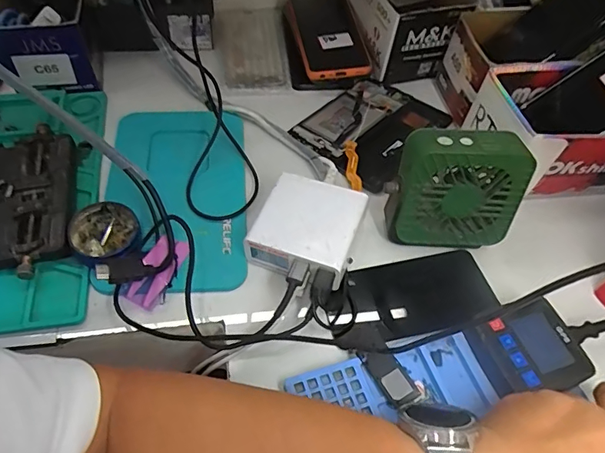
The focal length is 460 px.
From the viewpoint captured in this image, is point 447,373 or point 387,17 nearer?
point 447,373

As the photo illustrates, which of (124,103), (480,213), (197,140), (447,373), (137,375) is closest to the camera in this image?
(137,375)

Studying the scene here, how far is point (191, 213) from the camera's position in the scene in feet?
1.44

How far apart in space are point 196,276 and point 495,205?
0.26 meters

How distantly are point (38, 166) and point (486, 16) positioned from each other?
0.52 metres

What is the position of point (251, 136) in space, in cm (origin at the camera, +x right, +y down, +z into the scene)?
(-5.7, -10.1, 51.4)

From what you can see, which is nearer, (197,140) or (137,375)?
(137,375)

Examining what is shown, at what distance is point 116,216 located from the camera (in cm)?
42.2

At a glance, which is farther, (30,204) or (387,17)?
(387,17)

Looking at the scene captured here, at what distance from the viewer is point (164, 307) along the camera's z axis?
1.279 ft

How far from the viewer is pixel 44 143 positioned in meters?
0.48

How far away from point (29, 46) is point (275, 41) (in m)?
0.29

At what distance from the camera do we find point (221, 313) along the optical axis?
406 millimetres

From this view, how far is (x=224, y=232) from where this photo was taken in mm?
433

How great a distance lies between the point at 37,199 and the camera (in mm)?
425

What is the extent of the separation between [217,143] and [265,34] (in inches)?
8.66

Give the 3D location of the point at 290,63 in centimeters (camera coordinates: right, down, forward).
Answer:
(-1.5, -20.7, 58.5)

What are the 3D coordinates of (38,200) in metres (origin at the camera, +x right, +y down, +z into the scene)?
(-0.253, -0.025, 0.423)

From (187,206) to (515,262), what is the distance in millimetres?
322

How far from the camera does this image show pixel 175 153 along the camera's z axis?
19.41 inches

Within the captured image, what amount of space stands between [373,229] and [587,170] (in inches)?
8.38

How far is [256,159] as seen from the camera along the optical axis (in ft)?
1.63

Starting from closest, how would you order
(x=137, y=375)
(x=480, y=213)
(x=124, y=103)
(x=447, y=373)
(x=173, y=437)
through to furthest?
(x=173, y=437) → (x=137, y=375) → (x=447, y=373) → (x=480, y=213) → (x=124, y=103)
